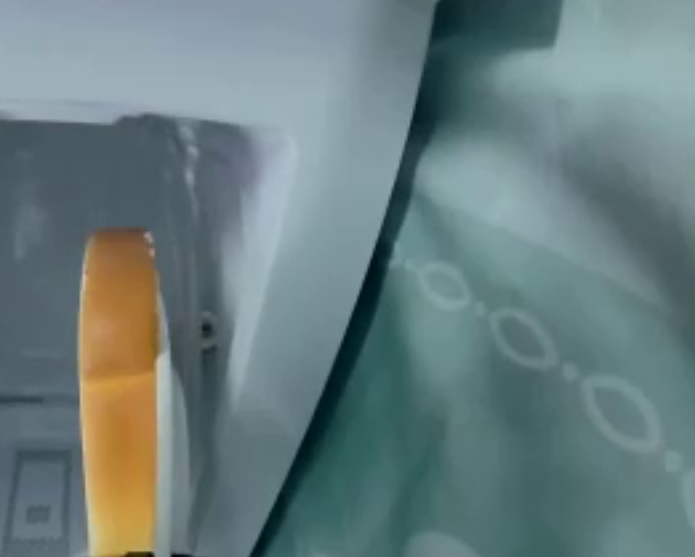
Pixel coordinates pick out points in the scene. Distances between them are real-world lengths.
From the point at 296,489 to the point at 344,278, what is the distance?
94mm

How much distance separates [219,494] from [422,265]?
106 mm

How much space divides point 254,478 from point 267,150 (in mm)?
113

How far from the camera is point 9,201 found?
0.232 m

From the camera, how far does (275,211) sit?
102 mm

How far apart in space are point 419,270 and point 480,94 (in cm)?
4.7

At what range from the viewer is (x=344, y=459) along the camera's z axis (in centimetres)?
13.4

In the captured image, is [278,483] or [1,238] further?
[1,238]

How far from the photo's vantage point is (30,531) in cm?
19.6

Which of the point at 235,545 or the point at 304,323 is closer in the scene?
the point at 304,323

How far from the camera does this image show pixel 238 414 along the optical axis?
0.120 m

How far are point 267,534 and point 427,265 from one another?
0.464 feet

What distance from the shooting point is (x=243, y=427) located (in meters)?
0.124

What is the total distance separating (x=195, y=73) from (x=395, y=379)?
95mm

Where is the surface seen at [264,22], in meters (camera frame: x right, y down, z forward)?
(-0.013, -0.053, 0.078)

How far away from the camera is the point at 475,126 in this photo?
10.7cm

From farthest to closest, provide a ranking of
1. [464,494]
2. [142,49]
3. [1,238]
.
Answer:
[1,238]
[464,494]
[142,49]

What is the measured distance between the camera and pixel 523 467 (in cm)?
8.8

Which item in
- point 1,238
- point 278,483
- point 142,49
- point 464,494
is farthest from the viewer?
point 1,238

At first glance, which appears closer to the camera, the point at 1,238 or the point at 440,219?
the point at 440,219

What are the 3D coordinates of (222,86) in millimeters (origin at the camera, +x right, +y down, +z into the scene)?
(-23, -40, 78)

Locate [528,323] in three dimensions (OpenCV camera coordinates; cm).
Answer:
(4.0, 0.9, 9.3)

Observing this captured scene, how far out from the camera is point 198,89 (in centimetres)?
7.6
